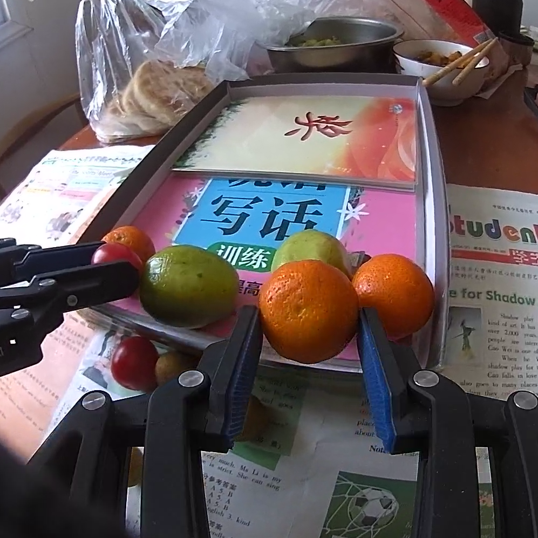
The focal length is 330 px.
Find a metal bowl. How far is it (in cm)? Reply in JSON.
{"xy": [365, 48], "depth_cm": 32.5}
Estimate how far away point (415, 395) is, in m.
0.07
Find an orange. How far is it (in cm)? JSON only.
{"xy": [308, 302], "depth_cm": 11.0}
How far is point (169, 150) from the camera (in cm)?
27.9
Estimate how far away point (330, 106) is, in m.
0.31
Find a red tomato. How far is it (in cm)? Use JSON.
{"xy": [134, 358], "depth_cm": 14.5}
